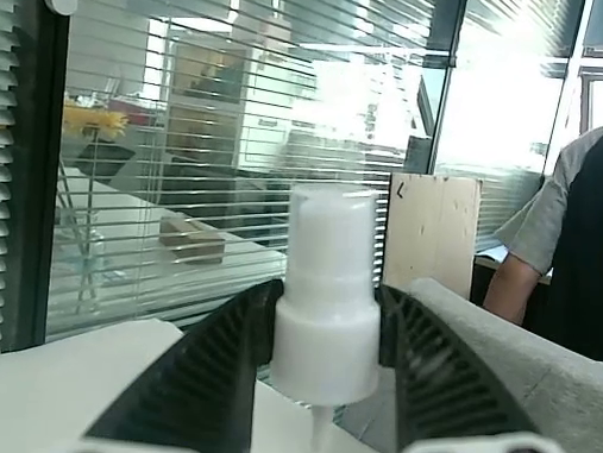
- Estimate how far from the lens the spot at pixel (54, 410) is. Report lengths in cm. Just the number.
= 60.0
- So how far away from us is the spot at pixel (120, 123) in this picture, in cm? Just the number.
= 79.6
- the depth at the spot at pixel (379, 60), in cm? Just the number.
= 121.0
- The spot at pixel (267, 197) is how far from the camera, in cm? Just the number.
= 103.9
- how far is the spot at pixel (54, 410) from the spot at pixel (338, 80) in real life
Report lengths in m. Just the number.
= 0.803
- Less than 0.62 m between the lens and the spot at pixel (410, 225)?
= no
